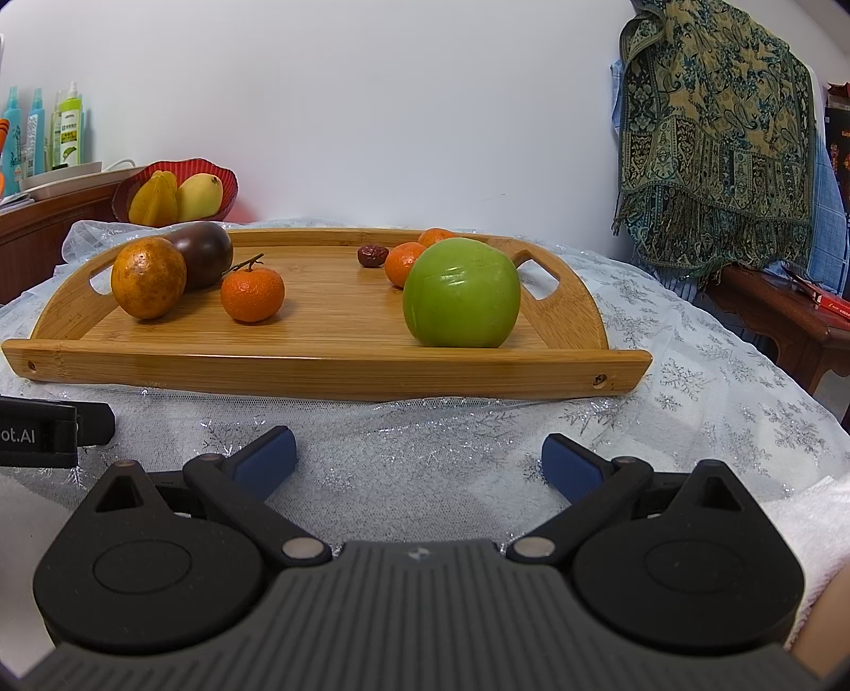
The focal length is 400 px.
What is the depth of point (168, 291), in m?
0.20
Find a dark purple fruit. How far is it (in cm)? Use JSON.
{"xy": [205, 245], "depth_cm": 25.1}
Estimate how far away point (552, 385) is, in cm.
18.3
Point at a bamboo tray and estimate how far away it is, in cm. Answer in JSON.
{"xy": [355, 303], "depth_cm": 26.1}
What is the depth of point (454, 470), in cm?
15.1
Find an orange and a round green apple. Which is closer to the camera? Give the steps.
Orange: pixel (399, 260), depth ≈ 27.8 cm
Round green apple: pixel (461, 288), depth ≈ 17.5 cm
Depths: 17.5 < 27.8
Closer: round green apple
